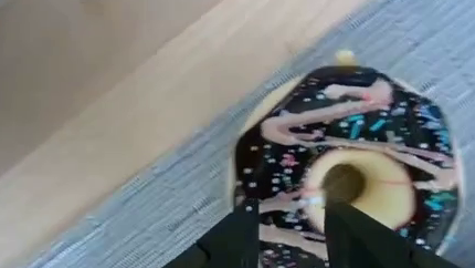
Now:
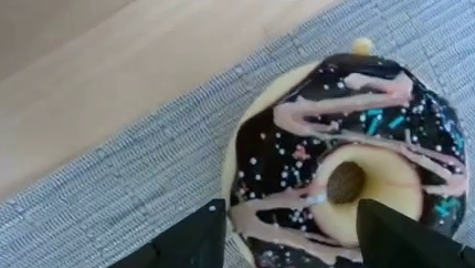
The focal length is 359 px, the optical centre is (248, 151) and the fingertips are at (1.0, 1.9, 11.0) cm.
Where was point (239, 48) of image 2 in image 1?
[267, 66]
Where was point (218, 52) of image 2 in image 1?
[249, 71]
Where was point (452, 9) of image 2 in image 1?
[466, 2]
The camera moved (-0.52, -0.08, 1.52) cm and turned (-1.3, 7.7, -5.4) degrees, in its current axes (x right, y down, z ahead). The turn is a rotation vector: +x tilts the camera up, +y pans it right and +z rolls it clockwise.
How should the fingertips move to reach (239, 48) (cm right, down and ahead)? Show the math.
In image 1: (267, 66)
Lens distortion: small
Without the rotation = (267, 66) rotated by (1.3, -7.7, 5.4) degrees = (227, 57)
Parallax in x = 227 − 239 = -12 px
Pixels from centre = 227 − 248 = -21 px
Depth = (focal length × move right − pixels from centre × move ahead) / parallax = (359 × (-0.52) − (-21) × 1.52) / (-12) = (-186.68 − (-31.92)) / (-12) = -154.76 / (-12) = 12.9 cm
Right of the camera = (x − centre x) × depth / focal length = (239 − 248) × 12.9 / 359 = -0.3 cm
Down from the camera = (y − centre y) × depth / focal length = (48 − 151) × 12.9 / 359 = -3.7 cm
Offset = (right, down, depth) − fingertips = (-0.3, -3.7, 12.9) − (1.0, 1.9, 11.0) = (-1.3, -5.6, 1.9) cm
Between the fingers? no
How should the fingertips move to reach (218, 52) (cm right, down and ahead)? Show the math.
In image 1: (249, 71)
Lens distortion: small, but the parallax is too slight for a reliable depth
Estimated depth ≈ 12.4 cm
Right of the camera = (x − centre x) × depth / focal length = (218 − 248) × 12.4 / 359 = -1.0 cm
Down from the camera = (y − centre y) × depth / focal length = (52 − 151) × 12.4 / 359 = -3.4 cm
Offset = (right, down, depth) − fingertips = (-1.0, -3.4, 12.4) − (1.0, 1.9, 11.0) = (-2.0, -5.3, 1.4) cm
Between the fingers? no
